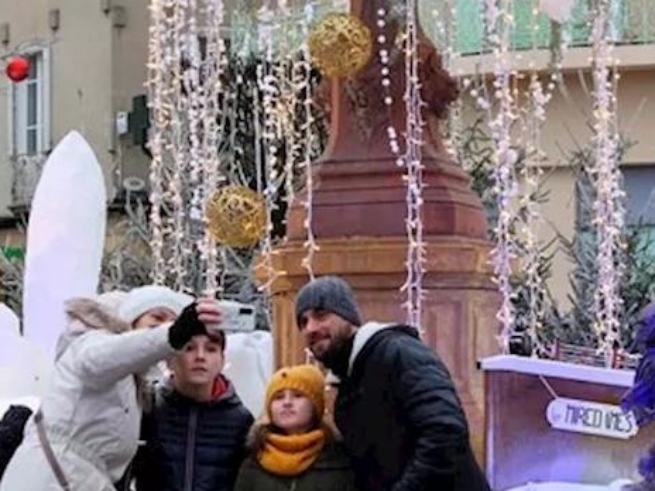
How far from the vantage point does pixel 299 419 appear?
17.0 ft

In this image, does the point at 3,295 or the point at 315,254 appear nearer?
the point at 315,254

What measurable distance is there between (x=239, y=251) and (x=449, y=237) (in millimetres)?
12079

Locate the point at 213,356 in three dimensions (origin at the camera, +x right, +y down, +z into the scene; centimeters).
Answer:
(-31, 31, 509)

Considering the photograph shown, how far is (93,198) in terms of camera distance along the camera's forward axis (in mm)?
10447

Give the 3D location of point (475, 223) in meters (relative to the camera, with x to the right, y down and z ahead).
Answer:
(0.67, -0.10, 8.34)

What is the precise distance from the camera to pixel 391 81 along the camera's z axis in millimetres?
8434

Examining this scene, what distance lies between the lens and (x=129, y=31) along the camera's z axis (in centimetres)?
2823

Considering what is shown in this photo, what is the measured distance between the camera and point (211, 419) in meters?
5.20

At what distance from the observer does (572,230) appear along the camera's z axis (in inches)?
846

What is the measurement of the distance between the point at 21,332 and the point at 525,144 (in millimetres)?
9166

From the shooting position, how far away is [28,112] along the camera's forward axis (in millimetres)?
29979

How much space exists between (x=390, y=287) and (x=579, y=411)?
41.6 inches

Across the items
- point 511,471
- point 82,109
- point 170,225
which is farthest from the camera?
point 82,109

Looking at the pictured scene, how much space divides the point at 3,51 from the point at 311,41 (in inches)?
901

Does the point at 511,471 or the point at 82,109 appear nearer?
the point at 511,471

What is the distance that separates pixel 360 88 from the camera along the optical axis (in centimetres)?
844

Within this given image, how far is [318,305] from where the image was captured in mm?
5287

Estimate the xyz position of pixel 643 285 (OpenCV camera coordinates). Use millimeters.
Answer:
(2950, 374, 17238)

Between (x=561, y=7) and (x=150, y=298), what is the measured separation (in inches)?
127

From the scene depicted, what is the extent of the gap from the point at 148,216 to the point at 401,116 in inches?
654

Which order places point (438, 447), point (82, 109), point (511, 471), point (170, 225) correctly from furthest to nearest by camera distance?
point (82, 109) > point (170, 225) > point (511, 471) > point (438, 447)

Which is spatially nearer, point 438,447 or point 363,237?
point 438,447
